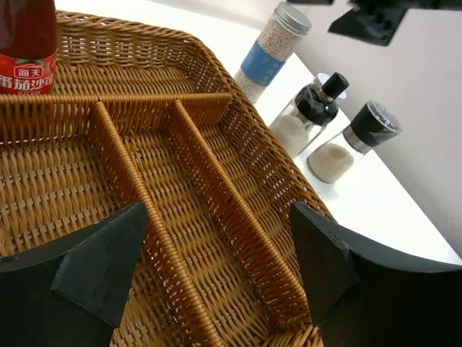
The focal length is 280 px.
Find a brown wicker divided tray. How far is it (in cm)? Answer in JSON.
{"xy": [146, 121], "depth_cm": 30.7}
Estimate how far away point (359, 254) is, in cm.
7.7
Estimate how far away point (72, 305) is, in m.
0.081
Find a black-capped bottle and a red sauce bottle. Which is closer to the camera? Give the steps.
Black-capped bottle: pixel (305, 117), depth ≈ 36.7 cm
Red sauce bottle: pixel (27, 21), depth ≈ 18.5 cm
Compare the depths: 18.5 < 36.7
Answer: red sauce bottle
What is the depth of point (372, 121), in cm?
38.0
